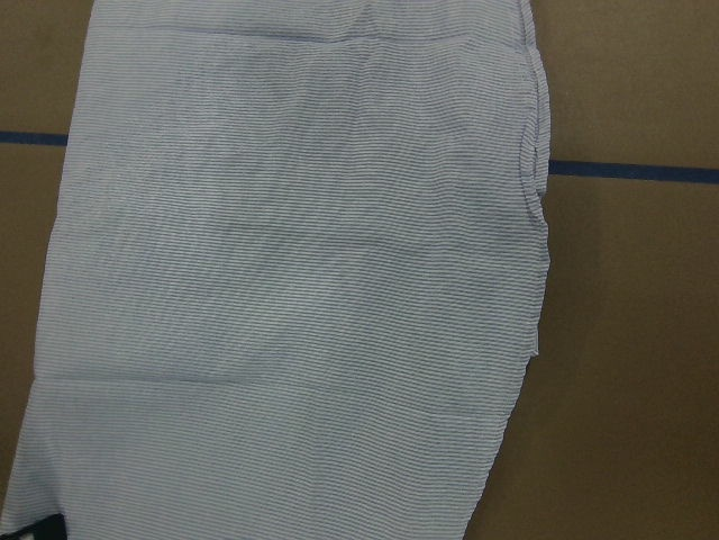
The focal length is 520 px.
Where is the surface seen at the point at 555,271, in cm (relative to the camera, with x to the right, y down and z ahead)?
(12.9, 0.2, 34.3)

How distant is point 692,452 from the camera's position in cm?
31.9

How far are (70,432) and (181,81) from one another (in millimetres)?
275

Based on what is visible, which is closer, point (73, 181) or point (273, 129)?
point (273, 129)

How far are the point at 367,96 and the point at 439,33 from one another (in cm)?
6.8

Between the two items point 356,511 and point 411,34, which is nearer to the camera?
point 356,511

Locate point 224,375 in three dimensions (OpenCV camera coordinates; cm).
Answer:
(-9.6, 7.5, 36.6)

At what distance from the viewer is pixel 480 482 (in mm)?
332

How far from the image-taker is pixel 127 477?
0.363m

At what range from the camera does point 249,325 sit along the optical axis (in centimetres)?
36.5

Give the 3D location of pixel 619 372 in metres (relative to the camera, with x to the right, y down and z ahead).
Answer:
(0.165, 0.067, 0.330)

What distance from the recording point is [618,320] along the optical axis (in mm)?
334

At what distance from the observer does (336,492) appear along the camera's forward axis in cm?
34.5

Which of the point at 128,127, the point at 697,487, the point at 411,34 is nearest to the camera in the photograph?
the point at 697,487

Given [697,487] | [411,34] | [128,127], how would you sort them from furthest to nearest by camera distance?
1. [128,127]
2. [411,34]
3. [697,487]

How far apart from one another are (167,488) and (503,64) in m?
0.373

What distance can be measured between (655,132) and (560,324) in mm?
142

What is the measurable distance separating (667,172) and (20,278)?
1.588 ft

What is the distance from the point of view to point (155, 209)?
0.392 m

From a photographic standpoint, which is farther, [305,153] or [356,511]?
[305,153]

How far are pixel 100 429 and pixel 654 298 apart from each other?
0.388 m

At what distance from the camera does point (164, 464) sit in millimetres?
360

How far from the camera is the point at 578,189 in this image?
13.59 inches
